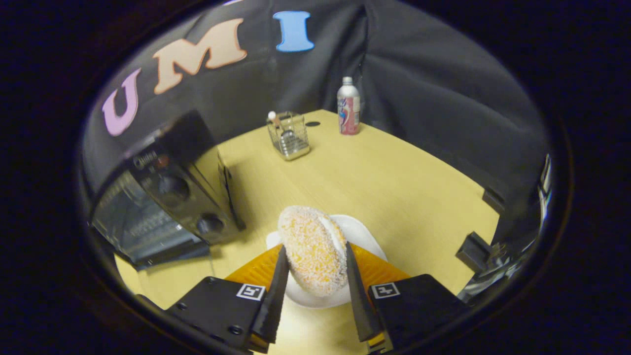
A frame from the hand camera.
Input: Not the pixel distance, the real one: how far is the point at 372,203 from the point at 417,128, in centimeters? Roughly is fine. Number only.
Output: 67
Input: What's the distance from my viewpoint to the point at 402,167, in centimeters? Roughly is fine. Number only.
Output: 33
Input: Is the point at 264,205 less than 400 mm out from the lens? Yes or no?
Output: yes
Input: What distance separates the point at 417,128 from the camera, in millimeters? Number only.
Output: 659
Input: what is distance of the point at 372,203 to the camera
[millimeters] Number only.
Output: 258
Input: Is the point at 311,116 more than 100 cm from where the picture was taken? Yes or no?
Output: no
